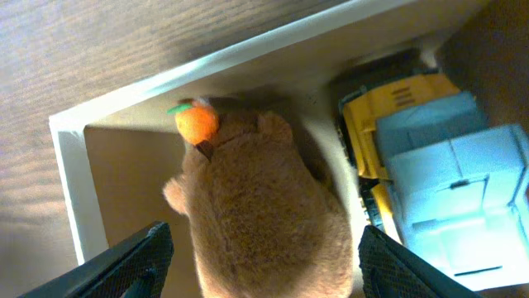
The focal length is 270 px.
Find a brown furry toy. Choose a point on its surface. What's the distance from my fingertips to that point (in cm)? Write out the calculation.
Where the fingertips would meet: at (261, 246), depth ≈ 9.5 cm
Brown furry toy: at (269, 219), depth ≈ 10.4 cm
Ahead = object depth - fingertip depth = 10.4 - 9.5 = 0.9 cm
Right of the fingertips ≈ 0.3 cm
Down from the fingertips ≈ -0.7 cm
Distance = √(ahead² + right² + down²) = √(0.9² + 0.3² + (-0.7)²) = 1.2 cm
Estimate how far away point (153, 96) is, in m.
0.106
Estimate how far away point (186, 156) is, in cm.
13.2
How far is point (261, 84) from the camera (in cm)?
13.4
